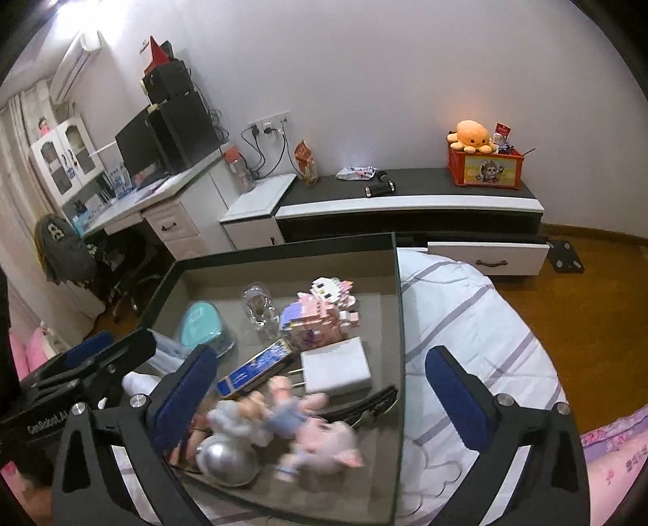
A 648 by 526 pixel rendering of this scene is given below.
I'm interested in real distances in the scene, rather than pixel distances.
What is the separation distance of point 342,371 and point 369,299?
0.295 feet

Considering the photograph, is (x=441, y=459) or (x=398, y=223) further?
(x=398, y=223)

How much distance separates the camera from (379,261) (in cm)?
24.0

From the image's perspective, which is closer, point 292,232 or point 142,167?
point 292,232

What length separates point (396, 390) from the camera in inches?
6.64

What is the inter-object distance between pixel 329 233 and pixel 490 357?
0.93 m

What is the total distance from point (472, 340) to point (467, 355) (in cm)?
1.6

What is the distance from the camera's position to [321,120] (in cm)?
102.5

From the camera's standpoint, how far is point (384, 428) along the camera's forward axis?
15.6 centimetres

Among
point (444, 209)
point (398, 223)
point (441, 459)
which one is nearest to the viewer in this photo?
point (441, 459)

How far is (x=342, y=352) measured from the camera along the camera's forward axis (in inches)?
7.36

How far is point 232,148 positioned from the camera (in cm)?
112.7

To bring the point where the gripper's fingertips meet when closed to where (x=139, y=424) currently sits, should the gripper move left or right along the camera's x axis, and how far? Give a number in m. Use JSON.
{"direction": "left", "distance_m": 0.056}

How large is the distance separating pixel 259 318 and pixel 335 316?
8.5cm

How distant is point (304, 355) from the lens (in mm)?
193

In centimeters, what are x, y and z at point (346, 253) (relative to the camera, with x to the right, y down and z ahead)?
(2.7, -2.4, 24.5)

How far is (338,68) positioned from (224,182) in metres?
0.79

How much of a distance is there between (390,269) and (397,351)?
0.08 meters

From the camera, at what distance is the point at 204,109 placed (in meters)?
0.97

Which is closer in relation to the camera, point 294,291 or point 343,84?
point 294,291

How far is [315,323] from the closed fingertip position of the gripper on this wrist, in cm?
5.5

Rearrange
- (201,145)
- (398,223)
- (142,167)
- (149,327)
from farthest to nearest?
(142,167) → (201,145) → (398,223) → (149,327)

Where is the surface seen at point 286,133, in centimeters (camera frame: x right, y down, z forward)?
(-16.6, -73.1, 110.8)

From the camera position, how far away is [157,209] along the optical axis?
93.5 centimetres

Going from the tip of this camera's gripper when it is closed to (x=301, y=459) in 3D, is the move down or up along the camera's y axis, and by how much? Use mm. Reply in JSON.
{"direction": "down", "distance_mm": 77}

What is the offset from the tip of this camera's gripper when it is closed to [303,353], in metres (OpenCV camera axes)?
(-0.014, 0.025, 0.065)

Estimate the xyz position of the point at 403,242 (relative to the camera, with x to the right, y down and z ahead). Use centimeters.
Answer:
(34.6, -14.2, 97.3)
